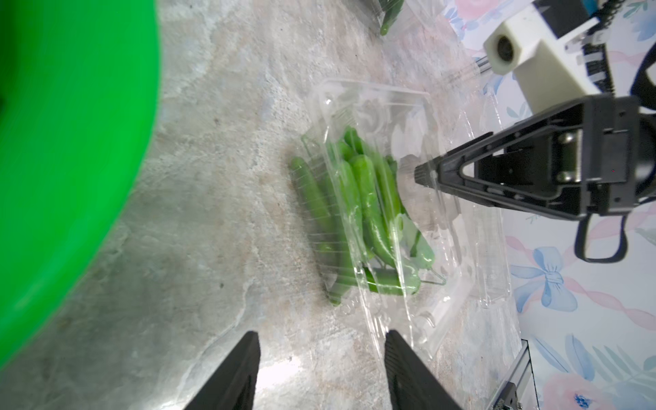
Q1. Find the distance between the spot at <180, 395> and the camera. Give it in cm. Number only.
A1. 11.1

Q2. how much farther is the spot at <279, 30> compared to the spot at <143, 296>
Give it in cm. Number only.
A2. 7.9

Q3. Estimate the depth separation of the spot at <565, 194> relative to the spot at <110, 252>. Give it in cm. Number only.
A3. 3.7

Q4. Which is closer: the spot at <156, 249>, the spot at <567, 185>?
A4. spot at <156, 249>

